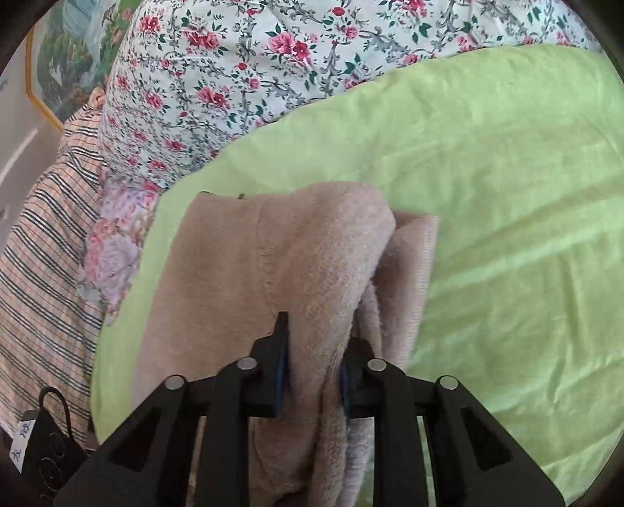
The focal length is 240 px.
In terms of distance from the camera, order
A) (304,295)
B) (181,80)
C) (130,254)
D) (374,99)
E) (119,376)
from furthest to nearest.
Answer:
(130,254) > (119,376) > (181,80) > (374,99) > (304,295)

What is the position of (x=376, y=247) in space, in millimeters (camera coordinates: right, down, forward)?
(32, -5, 111)

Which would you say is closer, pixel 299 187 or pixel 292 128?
pixel 299 187

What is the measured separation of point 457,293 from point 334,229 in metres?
0.07

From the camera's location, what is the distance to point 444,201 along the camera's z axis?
0.429 feet

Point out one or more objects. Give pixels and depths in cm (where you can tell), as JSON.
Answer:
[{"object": "floral bedcover", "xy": [249, 66], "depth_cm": 22.8}, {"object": "plaid cloth", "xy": [46, 241]}]

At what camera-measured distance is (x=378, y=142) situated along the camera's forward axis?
180 mm

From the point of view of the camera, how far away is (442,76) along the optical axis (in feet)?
0.46

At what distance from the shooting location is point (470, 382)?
3.30 inches

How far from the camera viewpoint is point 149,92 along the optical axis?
0.25 m

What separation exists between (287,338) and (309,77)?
279mm

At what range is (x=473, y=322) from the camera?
9.7 cm

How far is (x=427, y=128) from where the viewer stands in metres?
0.15

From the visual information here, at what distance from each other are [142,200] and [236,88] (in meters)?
0.48

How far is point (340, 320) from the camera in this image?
0.09 m

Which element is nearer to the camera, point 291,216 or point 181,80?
point 291,216

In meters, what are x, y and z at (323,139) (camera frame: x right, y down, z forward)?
(0.014, -0.118, 0.220)

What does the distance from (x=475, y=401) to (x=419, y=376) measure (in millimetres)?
53
